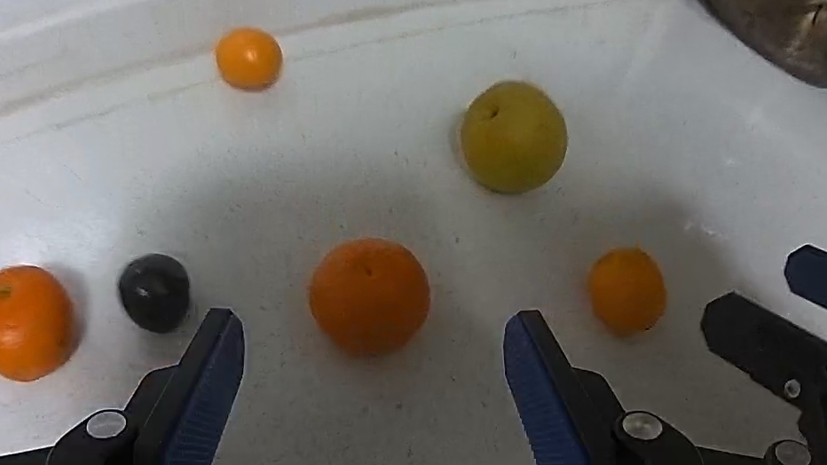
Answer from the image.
Q1. I'm about to grab the green fruit at (515, 129). How wide is it, in meters? Round it.
A1. About 0.05 meters.

Q2. What's the range from the camera to the green fruit at (515, 129), in meters? Round it.
A2. About 0.22 meters.

